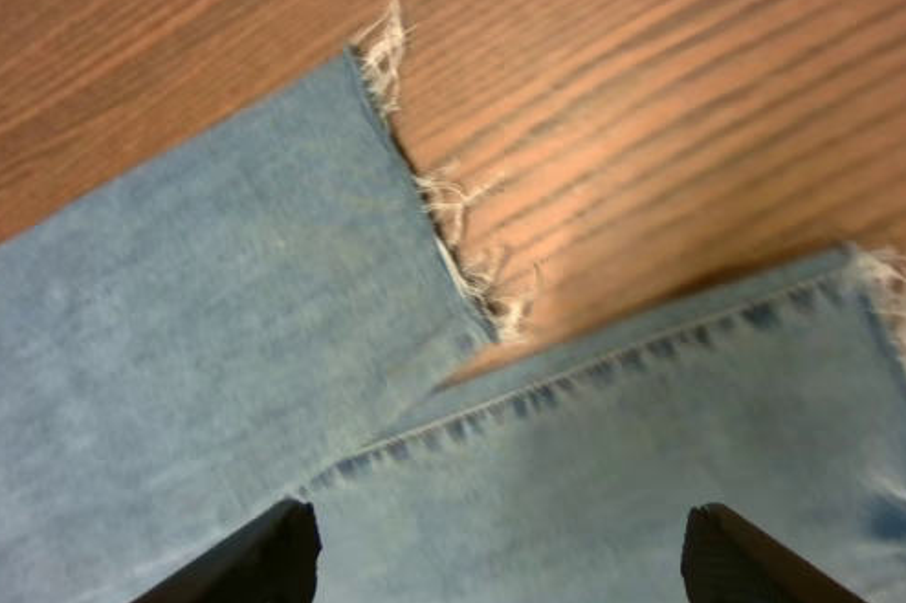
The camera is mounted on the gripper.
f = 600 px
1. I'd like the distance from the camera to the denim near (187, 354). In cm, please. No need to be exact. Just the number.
26
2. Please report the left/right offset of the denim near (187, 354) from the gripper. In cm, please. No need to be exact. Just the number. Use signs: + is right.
-14
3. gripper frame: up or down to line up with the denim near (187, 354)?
down
